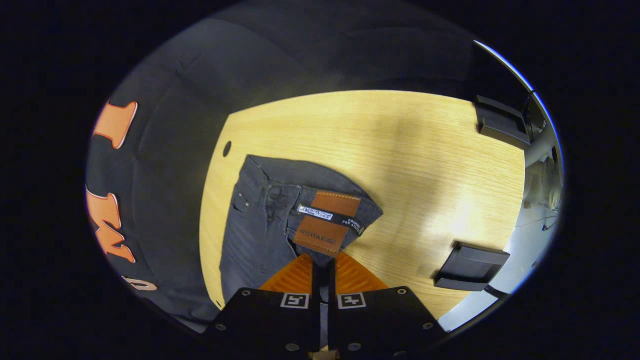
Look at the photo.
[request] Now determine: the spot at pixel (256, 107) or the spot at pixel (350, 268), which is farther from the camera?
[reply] The spot at pixel (256, 107).
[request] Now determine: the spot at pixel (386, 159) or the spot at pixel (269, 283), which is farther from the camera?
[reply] The spot at pixel (386, 159).
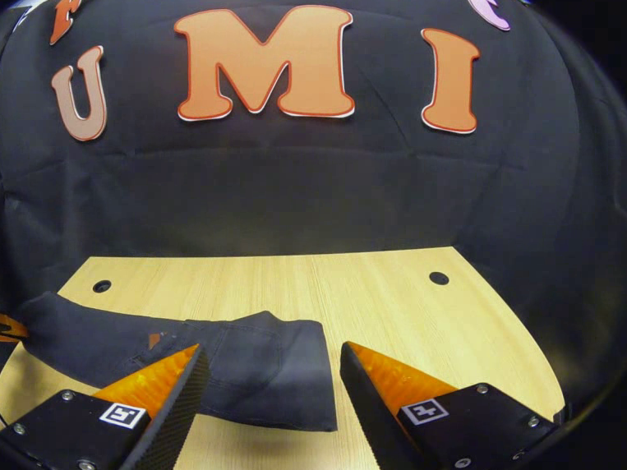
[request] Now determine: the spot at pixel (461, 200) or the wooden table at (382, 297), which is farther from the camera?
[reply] The spot at pixel (461, 200).
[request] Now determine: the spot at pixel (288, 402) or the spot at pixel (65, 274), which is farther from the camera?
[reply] The spot at pixel (65, 274).
